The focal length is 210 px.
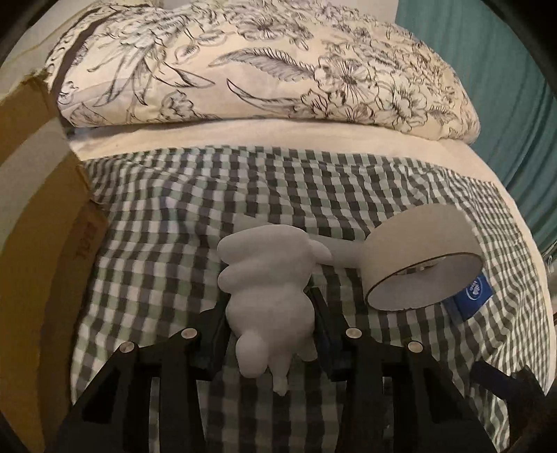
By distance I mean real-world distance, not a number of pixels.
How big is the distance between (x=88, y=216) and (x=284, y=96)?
25.7 centimetres

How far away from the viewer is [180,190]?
17.2 centimetres

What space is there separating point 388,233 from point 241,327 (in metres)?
0.083

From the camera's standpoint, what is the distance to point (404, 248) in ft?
0.286

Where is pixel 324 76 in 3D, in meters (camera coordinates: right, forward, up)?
(0.074, 0.220, 0.219)

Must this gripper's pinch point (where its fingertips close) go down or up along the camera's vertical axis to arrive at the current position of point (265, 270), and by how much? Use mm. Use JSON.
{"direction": "up", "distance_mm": 22}

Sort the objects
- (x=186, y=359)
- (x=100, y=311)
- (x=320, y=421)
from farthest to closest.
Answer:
(x=100, y=311), (x=320, y=421), (x=186, y=359)

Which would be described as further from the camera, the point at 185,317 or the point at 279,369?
the point at 185,317

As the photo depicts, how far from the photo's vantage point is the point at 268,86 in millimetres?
224

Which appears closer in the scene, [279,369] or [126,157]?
[279,369]

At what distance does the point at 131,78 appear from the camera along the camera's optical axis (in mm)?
178

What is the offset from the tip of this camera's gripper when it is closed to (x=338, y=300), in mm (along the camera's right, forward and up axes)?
(45, 2, -6)

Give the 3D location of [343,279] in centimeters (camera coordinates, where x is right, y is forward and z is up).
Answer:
(5.1, 14.1, -2.8)

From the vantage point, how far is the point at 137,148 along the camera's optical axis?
227 millimetres

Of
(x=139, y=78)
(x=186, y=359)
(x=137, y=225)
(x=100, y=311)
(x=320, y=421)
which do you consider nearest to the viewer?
(x=186, y=359)

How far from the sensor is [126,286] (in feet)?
0.418

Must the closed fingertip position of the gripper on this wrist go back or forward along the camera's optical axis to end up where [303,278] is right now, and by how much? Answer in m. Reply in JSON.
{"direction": "back", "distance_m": 0.038}

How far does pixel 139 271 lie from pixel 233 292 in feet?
0.294

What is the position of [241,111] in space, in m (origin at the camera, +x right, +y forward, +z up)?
(-0.038, 0.250, 0.171)

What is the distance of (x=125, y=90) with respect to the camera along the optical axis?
0.609ft

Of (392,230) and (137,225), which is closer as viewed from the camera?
(392,230)

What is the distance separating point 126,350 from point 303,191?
17.7 cm

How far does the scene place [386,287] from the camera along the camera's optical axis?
0.138m

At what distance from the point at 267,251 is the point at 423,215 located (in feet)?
0.260

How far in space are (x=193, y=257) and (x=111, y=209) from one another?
0.364ft

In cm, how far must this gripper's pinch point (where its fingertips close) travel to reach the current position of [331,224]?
7.6

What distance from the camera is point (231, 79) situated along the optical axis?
21.2 cm
